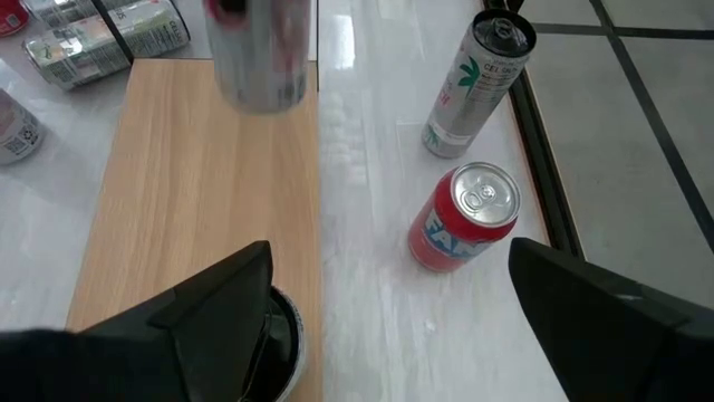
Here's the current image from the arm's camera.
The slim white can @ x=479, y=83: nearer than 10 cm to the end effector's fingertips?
No
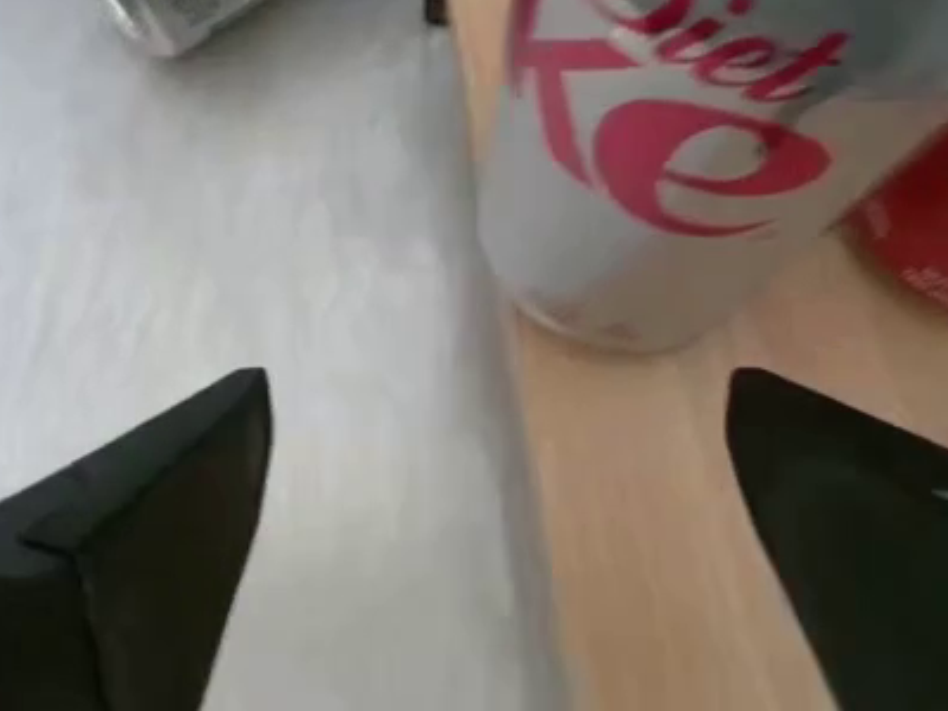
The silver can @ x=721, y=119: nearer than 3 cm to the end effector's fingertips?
No
